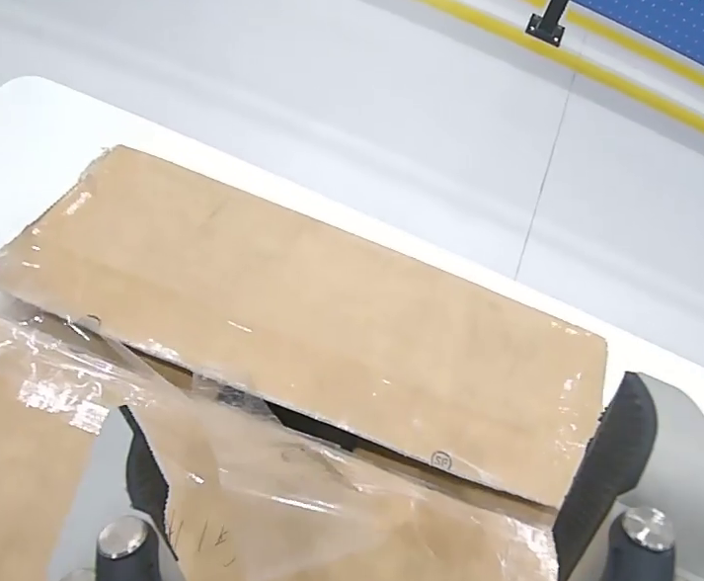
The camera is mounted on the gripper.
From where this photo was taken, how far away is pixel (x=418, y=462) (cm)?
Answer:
The camera is 21.4 cm from pixel (x=418, y=462).
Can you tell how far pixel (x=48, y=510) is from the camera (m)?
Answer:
Approximately 0.193 m.
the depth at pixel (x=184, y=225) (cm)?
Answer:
Estimated at 27.4 cm.
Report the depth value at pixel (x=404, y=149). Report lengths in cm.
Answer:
The depth is 142.9 cm.
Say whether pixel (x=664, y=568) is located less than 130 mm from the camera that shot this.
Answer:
Yes
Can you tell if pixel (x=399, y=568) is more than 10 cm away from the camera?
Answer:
Yes
